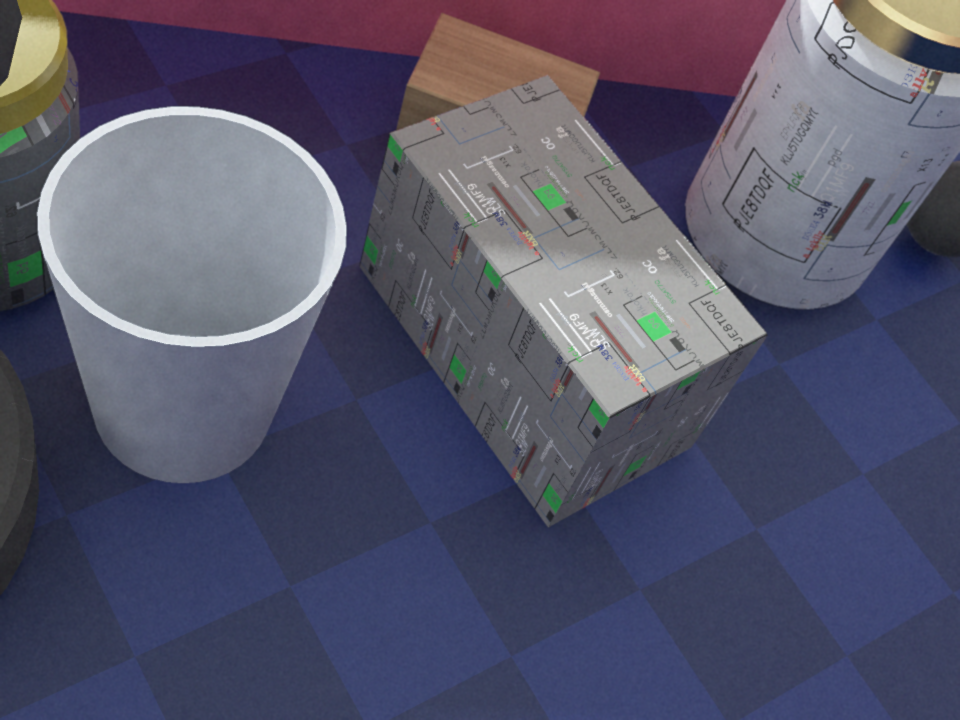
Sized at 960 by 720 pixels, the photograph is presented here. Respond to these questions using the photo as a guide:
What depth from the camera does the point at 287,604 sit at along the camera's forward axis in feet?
1.463

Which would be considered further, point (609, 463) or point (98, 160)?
point (609, 463)

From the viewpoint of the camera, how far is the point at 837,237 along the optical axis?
1.684ft

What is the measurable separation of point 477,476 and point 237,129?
0.148 m

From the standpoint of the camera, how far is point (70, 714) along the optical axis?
0.413 m

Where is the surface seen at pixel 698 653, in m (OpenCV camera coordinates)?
(0.073, 0.098, 0.467)

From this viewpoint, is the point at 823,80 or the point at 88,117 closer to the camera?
the point at 823,80

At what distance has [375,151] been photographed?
557 mm

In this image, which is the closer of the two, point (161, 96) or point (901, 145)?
point (901, 145)

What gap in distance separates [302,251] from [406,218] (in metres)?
0.056

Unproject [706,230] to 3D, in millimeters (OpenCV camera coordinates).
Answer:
(89, -51, 548)

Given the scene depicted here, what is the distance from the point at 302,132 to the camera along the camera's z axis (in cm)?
55.5

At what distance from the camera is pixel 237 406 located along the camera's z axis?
0.415 m

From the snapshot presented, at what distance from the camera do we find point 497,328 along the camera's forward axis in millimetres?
455

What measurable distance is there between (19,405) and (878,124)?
29.2cm

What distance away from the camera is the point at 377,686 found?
1.435 feet

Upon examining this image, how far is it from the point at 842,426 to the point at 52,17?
31.7cm
